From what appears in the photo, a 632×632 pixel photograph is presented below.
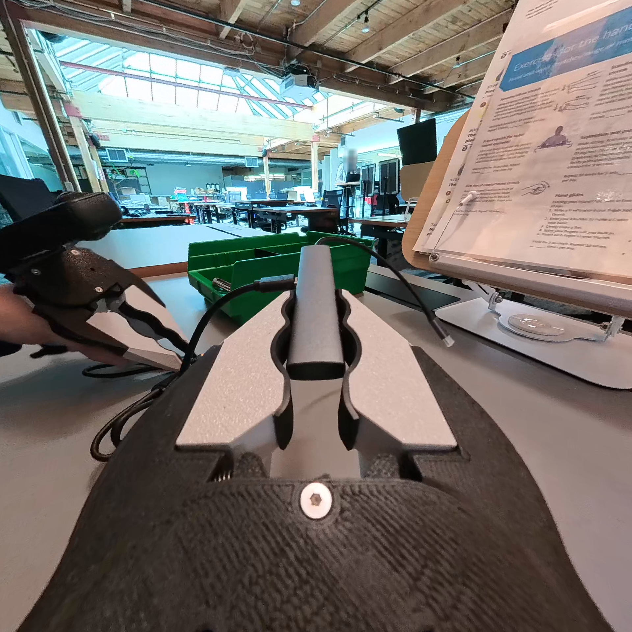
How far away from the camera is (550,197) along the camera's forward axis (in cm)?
27.5

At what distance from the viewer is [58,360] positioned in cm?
32.2

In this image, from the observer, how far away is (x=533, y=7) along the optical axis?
13.39 inches

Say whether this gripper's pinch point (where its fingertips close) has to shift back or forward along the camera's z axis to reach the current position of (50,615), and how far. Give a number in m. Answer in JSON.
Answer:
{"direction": "back", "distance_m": 0.113}

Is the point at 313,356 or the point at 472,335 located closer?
the point at 313,356

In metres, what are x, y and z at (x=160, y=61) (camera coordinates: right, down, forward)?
(-2.833, -4.644, 4.830)

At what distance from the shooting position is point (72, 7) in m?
3.19

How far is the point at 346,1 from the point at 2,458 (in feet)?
17.77

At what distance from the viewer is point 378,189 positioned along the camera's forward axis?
301.7 centimetres

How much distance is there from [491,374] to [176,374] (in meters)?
0.34

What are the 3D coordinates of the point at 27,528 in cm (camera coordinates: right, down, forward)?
(-17.2, 12.6, 15.8)

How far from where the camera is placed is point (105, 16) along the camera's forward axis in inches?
134.37

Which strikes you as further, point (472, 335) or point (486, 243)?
point (472, 335)

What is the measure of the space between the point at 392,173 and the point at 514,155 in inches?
105.70

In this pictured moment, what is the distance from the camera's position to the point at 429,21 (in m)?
3.86

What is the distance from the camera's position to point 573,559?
0.464 feet

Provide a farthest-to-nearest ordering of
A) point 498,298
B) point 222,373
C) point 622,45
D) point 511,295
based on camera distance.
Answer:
point 511,295
point 498,298
point 622,45
point 222,373

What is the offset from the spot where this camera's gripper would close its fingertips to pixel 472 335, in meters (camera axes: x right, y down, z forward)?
(0.217, 0.042, 0.215)

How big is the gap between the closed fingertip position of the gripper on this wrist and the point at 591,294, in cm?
24.6

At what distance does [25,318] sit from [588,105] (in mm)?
574

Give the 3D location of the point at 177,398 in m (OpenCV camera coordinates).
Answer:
(-0.038, 0.023, 0.074)

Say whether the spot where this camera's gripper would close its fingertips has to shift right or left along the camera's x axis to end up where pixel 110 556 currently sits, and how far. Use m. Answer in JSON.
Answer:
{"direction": "left", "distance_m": 0.033}

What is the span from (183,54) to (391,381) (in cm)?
591.0

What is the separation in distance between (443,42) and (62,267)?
23.622 feet

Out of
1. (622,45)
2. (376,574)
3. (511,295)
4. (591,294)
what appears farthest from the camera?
(511,295)

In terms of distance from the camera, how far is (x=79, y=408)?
0.814 ft

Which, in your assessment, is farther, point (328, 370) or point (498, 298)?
point (498, 298)
